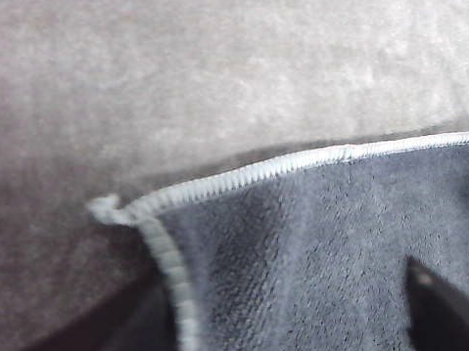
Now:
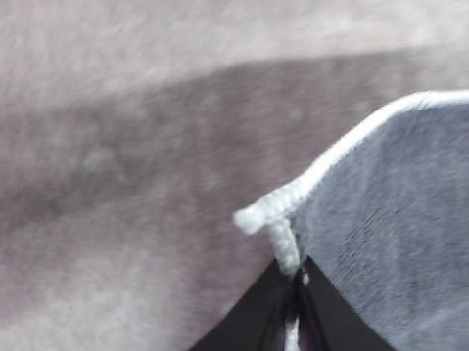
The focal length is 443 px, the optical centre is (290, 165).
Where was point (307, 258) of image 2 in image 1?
on the gripper
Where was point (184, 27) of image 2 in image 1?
[202, 80]
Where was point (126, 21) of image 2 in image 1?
[134, 71]
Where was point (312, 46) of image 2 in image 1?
[336, 104]
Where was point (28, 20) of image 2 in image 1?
[8, 66]
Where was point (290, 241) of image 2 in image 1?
moved
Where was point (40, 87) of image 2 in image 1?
[18, 156]
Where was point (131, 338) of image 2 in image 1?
out of view
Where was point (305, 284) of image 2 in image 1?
on the gripper
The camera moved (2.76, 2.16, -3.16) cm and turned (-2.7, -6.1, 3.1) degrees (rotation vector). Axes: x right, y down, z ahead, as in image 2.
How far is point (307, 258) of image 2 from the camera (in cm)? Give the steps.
Same point in image 1: it moves with the camera, so can't triangulate
Depth: about 12.6 cm
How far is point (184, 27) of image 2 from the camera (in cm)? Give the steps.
Same point in image 1: (202, 80)
Lens distortion: small
Corrected for the turn = (202, 80) rotated by (2.7, 6.1, -3.1) degrees = (245, 63)
Disparity in x = 245 - 184 = 61 px
Pixels from centre = 245 - 290 = -45 px
Depth = (focal length * move right - pixels from centre * move ahead) / disparity = (443 * 2.76 - (-45) * (-3.16)) / 61 = (1222.68 - 142.2) / 61 = 1080.48 / 61 = 17.7 cm
